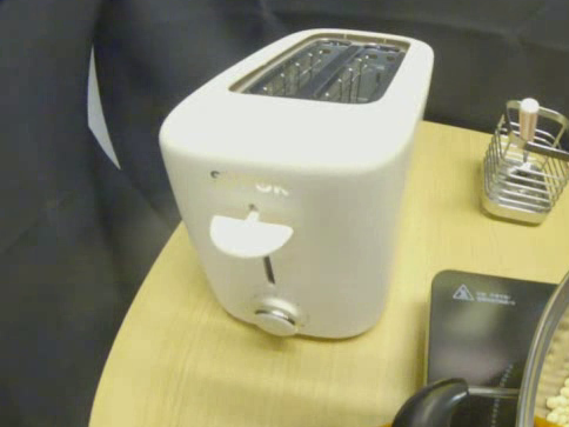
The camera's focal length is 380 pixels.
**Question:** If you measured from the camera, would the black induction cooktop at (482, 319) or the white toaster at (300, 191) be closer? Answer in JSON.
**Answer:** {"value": "white toaster"}

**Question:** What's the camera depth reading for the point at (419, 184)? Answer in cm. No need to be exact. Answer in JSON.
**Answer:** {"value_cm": 41}

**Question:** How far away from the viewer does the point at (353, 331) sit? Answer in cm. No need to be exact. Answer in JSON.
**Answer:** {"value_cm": 25}

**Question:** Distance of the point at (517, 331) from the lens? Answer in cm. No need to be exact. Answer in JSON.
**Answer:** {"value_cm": 19}

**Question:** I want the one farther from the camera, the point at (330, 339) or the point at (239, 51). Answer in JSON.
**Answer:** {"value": "point at (239, 51)"}

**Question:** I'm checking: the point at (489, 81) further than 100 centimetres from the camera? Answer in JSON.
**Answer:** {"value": false}

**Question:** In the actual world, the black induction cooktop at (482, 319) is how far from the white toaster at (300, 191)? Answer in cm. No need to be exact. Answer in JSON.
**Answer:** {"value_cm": 15}

